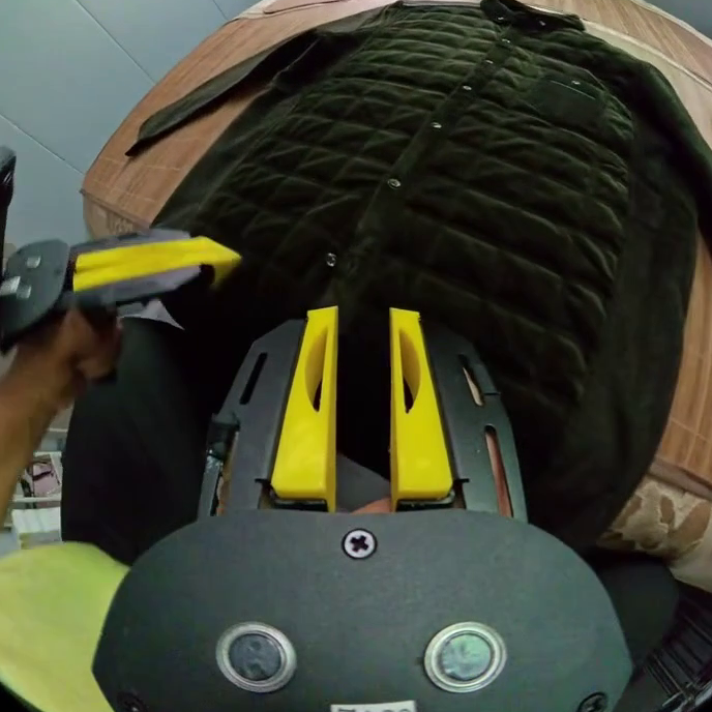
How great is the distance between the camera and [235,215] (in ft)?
0.850

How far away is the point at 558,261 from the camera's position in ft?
0.592

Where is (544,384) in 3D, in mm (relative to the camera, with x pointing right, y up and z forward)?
(127, -22, 170)

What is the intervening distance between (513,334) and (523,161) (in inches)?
6.67

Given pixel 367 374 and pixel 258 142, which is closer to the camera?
pixel 367 374

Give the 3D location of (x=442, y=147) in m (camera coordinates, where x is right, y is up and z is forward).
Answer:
(0.081, 0.194, 0.218)

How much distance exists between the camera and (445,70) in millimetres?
232

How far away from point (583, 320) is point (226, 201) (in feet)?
1.165

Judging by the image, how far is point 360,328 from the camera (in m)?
0.202

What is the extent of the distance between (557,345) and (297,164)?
29.0cm

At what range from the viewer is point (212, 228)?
0.264 m

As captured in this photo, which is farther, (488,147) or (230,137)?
(230,137)

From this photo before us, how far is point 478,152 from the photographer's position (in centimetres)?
20.9

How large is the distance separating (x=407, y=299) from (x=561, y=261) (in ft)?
0.419

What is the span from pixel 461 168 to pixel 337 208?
0.388ft

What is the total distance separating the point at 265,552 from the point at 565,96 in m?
0.453

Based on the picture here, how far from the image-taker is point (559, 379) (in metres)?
0.167

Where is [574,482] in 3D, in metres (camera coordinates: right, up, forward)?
(0.150, -0.093, 0.157)

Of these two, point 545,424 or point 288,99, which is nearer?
point 545,424

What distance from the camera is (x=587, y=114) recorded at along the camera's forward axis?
0.600ft

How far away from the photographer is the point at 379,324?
200mm
